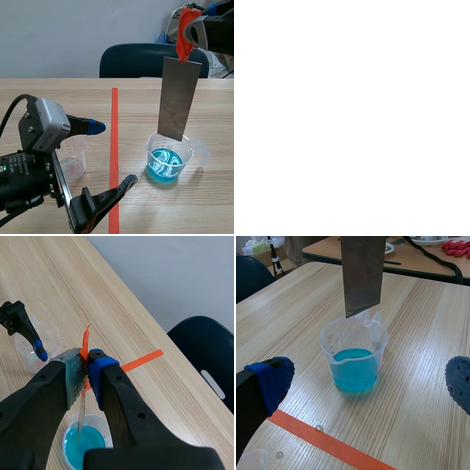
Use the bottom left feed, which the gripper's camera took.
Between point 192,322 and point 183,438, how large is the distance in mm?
356

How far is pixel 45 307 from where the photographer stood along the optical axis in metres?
0.54

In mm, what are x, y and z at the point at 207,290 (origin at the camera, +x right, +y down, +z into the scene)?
(471, -327, 1015)

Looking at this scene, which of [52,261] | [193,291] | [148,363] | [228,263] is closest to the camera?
[148,363]

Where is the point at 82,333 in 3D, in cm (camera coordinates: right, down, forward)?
(-9.8, -5.5, 52.8)

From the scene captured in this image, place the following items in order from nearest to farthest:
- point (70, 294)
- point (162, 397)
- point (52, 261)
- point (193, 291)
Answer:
point (162, 397) < point (70, 294) < point (52, 261) < point (193, 291)

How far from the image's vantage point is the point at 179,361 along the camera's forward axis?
0.58 meters

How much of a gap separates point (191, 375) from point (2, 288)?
0.60 m

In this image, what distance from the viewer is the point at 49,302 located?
0.55 m

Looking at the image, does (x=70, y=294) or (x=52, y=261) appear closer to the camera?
(x=70, y=294)

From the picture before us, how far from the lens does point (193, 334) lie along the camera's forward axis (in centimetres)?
63.0

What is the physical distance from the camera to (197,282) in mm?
983

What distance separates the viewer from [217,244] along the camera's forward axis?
2.726 ft

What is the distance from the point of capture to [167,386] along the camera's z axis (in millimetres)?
524

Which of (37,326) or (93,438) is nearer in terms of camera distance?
(93,438)

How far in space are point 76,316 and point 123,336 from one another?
0.15 metres

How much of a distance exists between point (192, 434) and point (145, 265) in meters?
0.77

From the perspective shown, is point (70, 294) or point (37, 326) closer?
point (37, 326)

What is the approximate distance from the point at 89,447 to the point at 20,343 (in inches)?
9.89

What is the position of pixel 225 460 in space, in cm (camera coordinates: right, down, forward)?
(25.7, 25.5, 46.5)

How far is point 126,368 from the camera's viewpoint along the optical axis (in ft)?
1.68

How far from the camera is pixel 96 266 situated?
2.314 ft

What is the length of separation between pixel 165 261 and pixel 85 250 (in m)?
0.39
